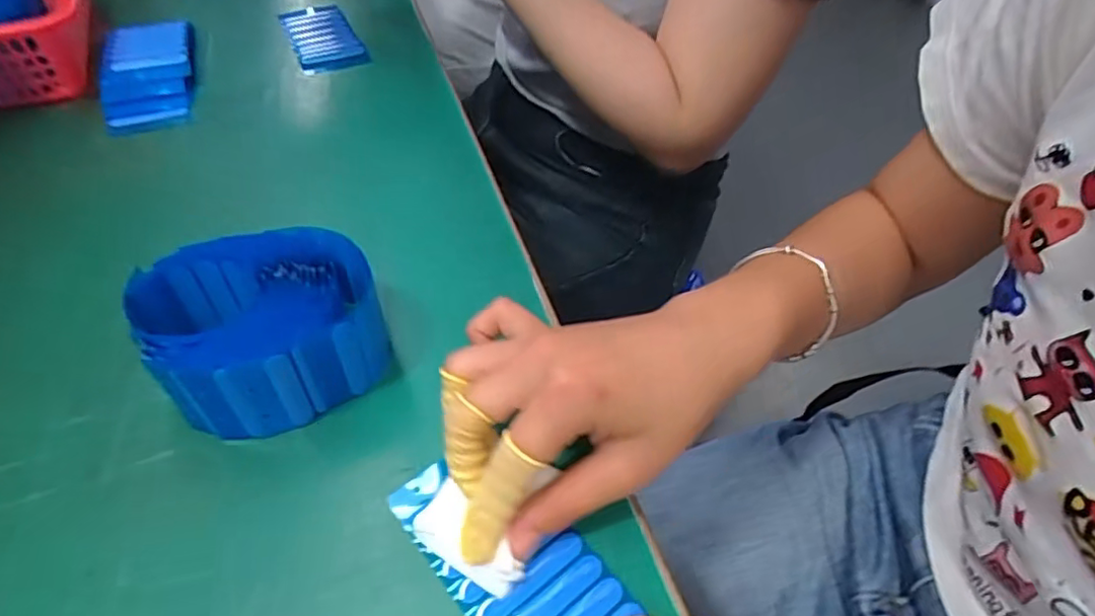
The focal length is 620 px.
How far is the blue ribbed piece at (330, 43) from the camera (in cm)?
53.8
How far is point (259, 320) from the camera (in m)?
0.26
